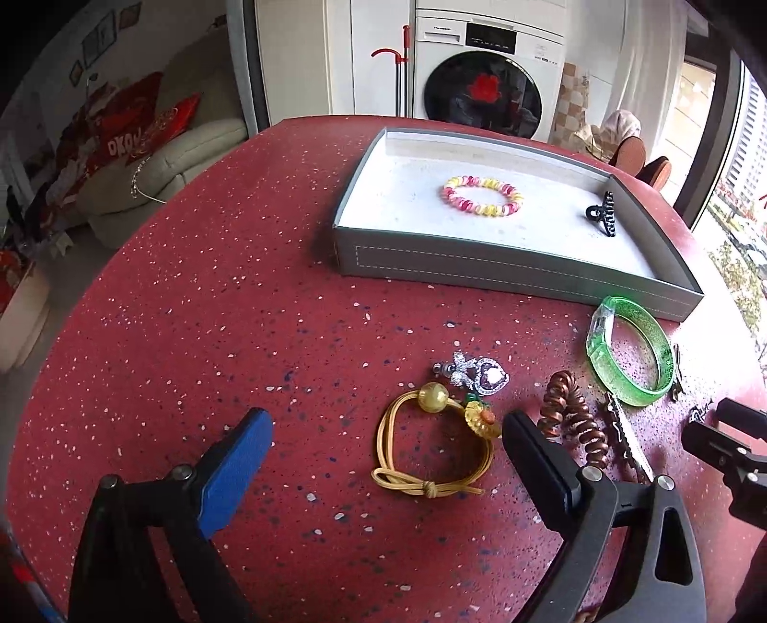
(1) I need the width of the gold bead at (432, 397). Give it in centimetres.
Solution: About 1.4 cm, judging by the image.
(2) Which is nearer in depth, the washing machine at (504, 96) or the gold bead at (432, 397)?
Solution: Looks like the gold bead.
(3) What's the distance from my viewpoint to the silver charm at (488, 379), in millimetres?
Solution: 131 mm.
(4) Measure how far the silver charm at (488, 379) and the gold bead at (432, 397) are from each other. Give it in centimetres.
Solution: My estimate is 2.9 cm.
